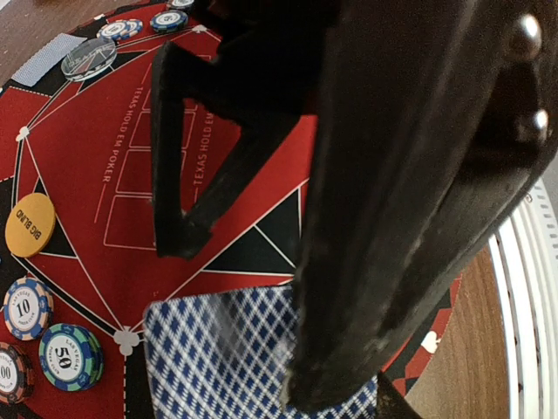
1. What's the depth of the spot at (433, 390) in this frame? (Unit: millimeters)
154
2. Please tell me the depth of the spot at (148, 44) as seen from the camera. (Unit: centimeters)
23.7
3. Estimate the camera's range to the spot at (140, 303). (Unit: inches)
6.0
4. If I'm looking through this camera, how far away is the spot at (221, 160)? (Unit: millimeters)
194
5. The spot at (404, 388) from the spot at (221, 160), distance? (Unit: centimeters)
19.2
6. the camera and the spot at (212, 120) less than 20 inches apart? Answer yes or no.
Yes
